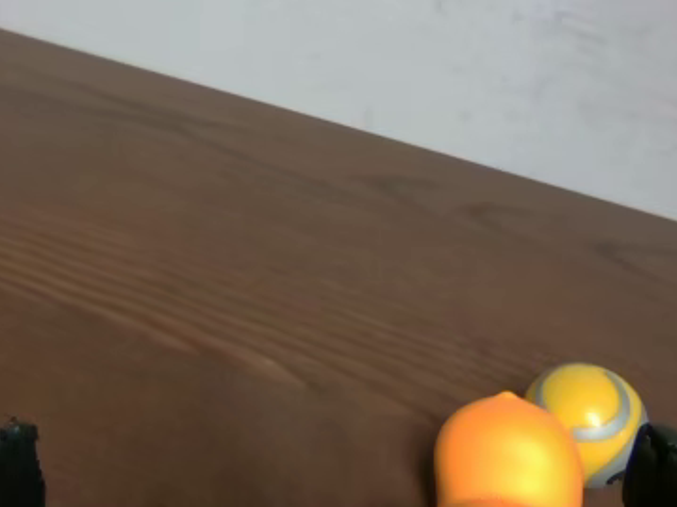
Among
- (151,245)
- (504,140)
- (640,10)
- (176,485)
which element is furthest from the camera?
(504,140)

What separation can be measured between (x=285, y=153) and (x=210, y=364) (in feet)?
0.875

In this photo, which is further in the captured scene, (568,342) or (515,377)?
(568,342)

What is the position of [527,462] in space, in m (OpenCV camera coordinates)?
(0.075, 0.083, 0.245)

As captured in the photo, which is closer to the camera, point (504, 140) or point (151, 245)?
point (151, 245)

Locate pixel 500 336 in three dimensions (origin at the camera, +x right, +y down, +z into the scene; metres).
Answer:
(0.104, 0.053, 0.398)

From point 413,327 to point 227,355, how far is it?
0.120m

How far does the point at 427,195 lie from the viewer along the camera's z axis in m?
0.537

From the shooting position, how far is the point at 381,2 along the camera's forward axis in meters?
0.546

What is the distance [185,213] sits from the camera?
0.432m

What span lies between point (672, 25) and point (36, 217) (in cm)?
51.8

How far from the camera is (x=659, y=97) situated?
54.5 centimetres

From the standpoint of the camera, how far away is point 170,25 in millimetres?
595

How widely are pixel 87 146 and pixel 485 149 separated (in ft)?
1.197

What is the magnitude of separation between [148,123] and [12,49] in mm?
194

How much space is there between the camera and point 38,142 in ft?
1.534

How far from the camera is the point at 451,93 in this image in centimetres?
57.9

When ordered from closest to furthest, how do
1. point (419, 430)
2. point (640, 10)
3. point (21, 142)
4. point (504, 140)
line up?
1. point (419, 430)
2. point (21, 142)
3. point (640, 10)
4. point (504, 140)

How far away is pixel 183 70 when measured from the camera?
619 millimetres

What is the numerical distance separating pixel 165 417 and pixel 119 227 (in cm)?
16.0

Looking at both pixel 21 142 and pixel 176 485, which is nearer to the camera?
pixel 176 485

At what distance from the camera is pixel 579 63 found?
0.542m

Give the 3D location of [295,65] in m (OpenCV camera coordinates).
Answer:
(-0.043, -0.184, 0.593)
